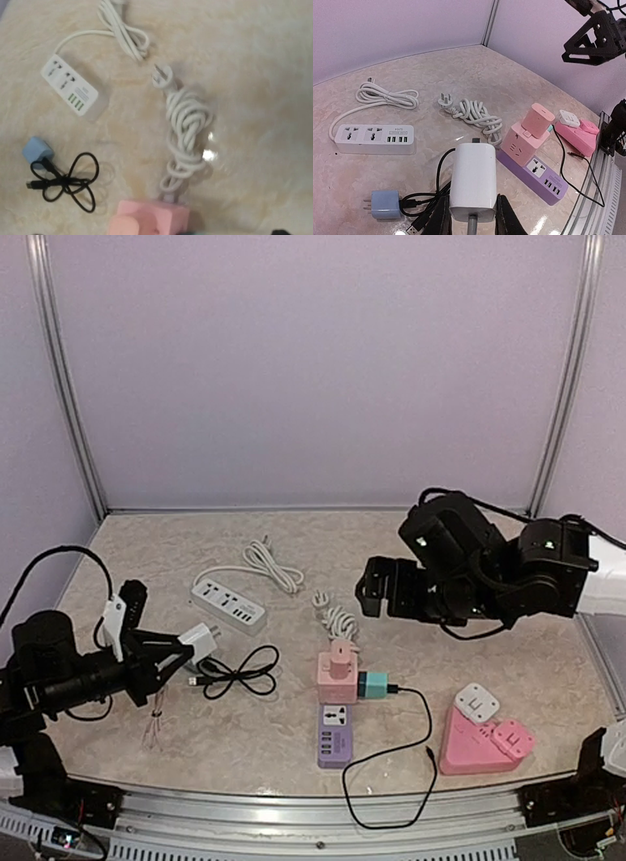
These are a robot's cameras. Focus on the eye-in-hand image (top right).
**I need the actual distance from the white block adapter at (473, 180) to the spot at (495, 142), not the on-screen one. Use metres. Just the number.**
0.286

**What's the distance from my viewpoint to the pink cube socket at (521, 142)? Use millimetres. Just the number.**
279

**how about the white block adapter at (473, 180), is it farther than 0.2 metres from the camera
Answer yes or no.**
no

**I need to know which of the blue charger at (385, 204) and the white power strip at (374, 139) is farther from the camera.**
white power strip

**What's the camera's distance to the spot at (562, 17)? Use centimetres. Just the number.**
61.2

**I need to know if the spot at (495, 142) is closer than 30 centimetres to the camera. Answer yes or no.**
no

